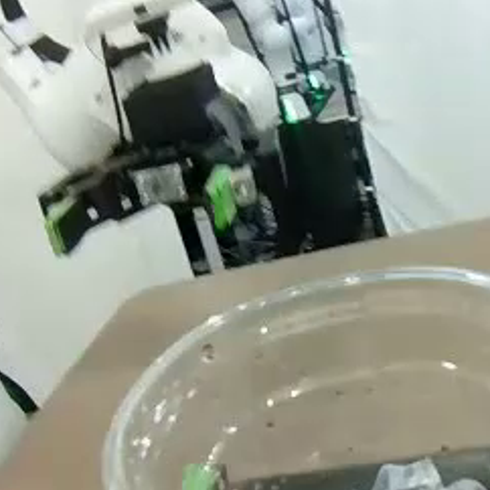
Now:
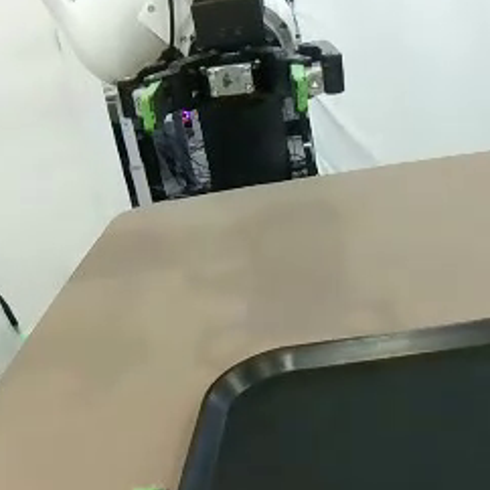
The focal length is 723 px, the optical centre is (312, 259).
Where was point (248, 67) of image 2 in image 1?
[177, 169]
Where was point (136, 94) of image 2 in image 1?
[50, 209]
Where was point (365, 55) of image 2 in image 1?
[421, 92]
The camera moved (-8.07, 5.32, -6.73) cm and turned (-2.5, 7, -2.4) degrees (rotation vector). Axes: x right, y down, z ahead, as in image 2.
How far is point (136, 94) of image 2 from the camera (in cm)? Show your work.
Same point in image 1: (50, 209)
Lens distortion: too large to triangulate
Estimated depth ≈ 44.2 cm
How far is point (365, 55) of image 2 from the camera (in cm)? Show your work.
Same point in image 1: (421, 92)
Lens distortion: too large to triangulate
Estimated depth ≈ 236.0 cm
